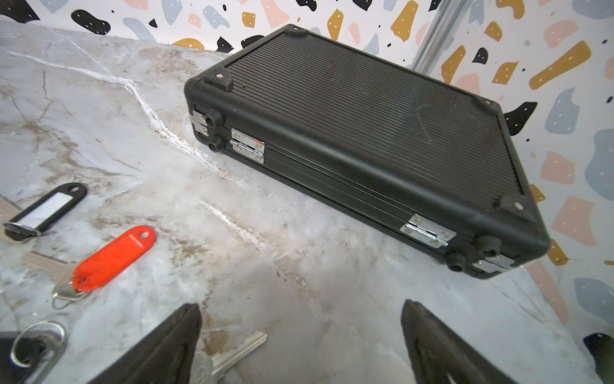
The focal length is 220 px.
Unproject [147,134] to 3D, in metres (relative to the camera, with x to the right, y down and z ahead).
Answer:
(-0.157, -0.053, 0.218)

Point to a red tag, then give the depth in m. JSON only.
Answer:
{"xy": [115, 256], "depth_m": 0.146}

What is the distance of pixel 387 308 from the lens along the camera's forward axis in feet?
0.524

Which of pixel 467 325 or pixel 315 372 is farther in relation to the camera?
pixel 467 325

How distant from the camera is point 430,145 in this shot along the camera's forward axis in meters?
0.184

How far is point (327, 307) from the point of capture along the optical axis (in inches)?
6.03

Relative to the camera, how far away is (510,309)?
17.5cm

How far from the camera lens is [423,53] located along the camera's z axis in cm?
40.1

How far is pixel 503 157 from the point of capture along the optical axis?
19.4 cm

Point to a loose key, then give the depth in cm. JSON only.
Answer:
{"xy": [229, 355], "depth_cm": 12.8}

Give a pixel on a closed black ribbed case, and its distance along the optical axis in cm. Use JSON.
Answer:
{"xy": [365, 132], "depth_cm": 17.8}

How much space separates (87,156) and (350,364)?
0.264 m

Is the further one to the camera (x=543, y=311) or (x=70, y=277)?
(x=543, y=311)

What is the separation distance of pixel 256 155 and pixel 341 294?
0.414 feet

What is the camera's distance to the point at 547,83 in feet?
0.813

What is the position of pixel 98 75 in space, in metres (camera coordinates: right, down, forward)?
(-0.247, -0.131, 0.261)

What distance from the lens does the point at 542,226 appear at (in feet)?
0.483

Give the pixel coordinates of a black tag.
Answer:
[46, 207]

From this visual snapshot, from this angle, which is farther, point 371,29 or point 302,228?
point 371,29

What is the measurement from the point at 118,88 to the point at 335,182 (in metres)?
0.276

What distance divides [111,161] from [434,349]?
259mm
